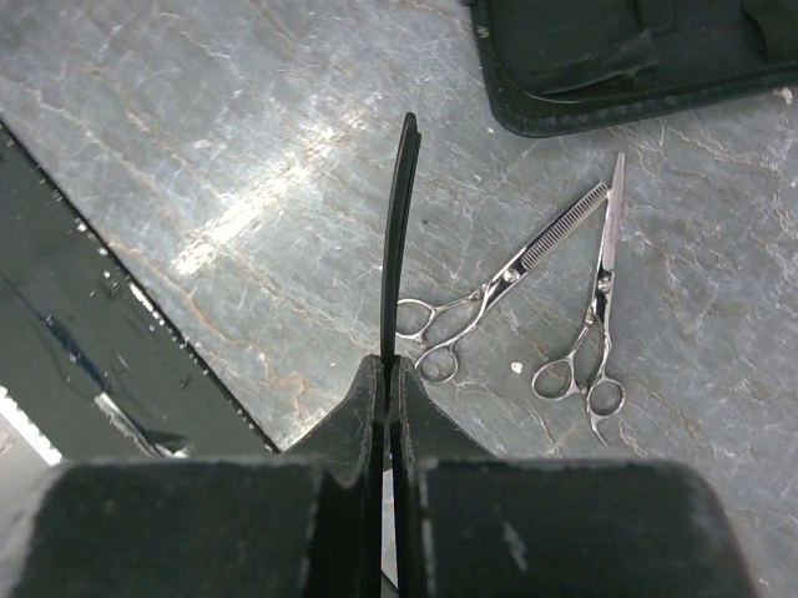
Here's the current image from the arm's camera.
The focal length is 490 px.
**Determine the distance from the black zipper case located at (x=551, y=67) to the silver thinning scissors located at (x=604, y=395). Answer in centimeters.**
approximately 18.8 cm

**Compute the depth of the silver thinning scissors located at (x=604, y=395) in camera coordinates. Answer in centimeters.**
approximately 28.8 cm

